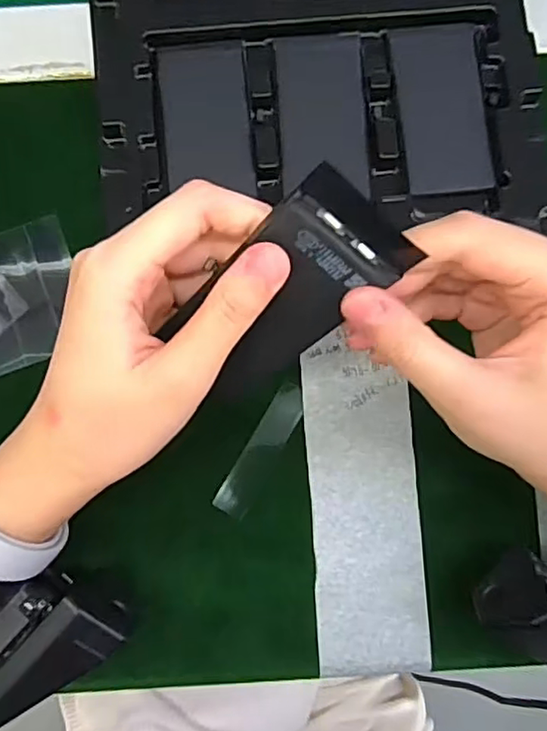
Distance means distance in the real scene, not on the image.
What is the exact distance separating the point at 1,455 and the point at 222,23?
244 millimetres

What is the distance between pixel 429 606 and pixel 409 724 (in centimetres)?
25.6

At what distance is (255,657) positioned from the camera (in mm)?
280

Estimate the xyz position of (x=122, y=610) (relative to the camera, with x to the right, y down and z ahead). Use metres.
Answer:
(-0.063, 0.103, 0.247)

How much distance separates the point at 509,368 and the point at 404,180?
5.70 inches

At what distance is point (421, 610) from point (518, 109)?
0.250 meters

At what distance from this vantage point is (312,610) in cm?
28.3

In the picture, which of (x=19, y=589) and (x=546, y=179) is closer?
(x=19, y=589)

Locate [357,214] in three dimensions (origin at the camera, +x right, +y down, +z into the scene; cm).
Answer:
(2.6, -4.7, 19.3)

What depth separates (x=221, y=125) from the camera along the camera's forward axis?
1.022 feet

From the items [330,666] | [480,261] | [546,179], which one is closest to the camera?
[480,261]

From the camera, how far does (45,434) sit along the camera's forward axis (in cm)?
20.7

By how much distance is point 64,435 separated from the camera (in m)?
0.204

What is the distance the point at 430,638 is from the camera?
28.4cm

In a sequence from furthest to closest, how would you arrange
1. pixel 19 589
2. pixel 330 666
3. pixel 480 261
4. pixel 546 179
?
pixel 546 179, pixel 330 666, pixel 19 589, pixel 480 261

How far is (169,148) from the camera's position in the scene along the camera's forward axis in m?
0.307

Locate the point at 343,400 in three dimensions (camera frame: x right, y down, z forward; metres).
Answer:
(0.033, 0.017, 0.299)

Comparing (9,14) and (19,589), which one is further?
(9,14)

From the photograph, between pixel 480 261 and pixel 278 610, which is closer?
pixel 480 261

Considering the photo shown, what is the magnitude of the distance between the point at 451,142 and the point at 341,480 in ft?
0.585

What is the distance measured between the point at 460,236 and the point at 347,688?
0.398 m

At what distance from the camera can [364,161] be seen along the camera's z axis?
0.313 meters

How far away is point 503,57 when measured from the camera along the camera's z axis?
1.049ft
